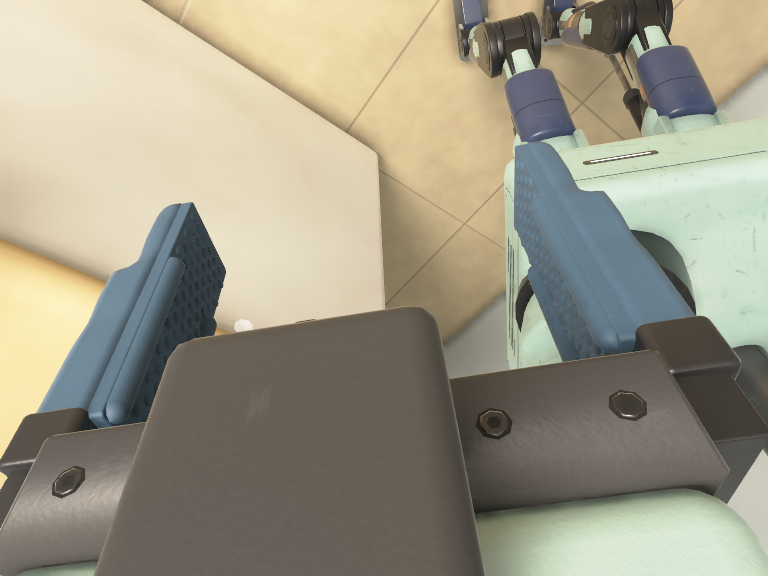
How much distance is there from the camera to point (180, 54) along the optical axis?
3.377ft

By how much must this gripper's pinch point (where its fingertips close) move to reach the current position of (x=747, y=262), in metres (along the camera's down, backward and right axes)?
(0.001, -0.288, 0.328)

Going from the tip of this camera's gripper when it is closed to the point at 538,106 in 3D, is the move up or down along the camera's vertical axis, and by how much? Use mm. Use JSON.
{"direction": "up", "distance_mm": 221}

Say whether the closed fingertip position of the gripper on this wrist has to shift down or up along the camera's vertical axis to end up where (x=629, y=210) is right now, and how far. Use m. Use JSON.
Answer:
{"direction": "up", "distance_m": 0.044}

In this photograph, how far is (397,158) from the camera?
4.509 feet

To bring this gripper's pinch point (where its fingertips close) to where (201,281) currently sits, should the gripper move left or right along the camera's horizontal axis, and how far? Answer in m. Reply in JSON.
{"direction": "left", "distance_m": 0.046}

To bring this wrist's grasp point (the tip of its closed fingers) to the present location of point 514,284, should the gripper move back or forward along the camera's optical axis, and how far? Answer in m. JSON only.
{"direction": "forward", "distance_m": 0.371}

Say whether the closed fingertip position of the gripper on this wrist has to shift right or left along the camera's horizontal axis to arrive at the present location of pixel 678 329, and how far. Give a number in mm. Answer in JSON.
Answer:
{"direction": "right", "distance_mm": 57}

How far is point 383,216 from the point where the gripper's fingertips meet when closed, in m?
1.354

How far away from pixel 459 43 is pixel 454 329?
38.64 inches

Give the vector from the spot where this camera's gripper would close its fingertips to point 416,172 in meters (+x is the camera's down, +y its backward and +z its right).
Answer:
(-0.298, -1.248, 0.098)

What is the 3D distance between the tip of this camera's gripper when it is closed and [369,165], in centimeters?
112.6

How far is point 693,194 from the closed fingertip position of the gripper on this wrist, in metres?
0.387

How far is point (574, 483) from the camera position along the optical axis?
0.061 metres

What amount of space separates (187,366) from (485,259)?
160.5cm

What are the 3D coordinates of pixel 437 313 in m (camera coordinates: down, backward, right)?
(0.090, -1.774, 0.188)

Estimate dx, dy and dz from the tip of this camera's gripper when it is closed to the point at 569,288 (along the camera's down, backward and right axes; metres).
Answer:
(0.023, 0.053, 0.046)

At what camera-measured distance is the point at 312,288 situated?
80.2cm

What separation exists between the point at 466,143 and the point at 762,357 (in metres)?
1.013

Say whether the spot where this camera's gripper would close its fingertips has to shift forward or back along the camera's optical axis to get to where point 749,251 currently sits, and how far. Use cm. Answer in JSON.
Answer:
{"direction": "forward", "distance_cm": 28.9}
